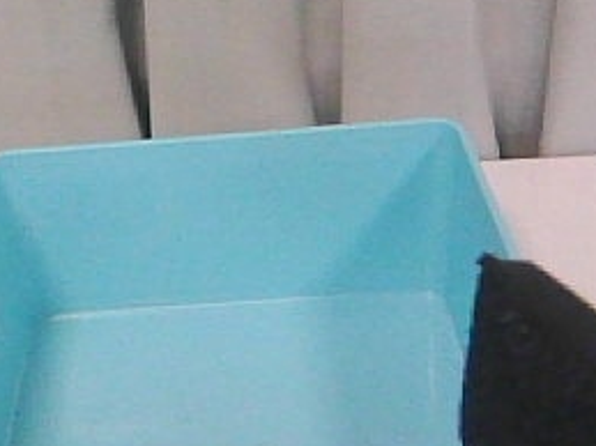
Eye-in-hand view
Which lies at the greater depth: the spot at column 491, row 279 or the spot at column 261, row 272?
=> spot at column 261, row 272
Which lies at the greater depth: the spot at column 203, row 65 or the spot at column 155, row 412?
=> spot at column 203, row 65
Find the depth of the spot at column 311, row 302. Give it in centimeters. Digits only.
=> 63
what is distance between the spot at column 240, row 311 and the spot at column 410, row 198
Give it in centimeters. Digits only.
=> 11
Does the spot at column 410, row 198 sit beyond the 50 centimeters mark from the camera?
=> yes
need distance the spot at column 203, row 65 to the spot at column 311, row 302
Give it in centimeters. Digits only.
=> 16
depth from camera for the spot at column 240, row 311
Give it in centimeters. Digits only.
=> 62
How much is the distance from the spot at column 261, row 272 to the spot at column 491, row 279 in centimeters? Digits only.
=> 51
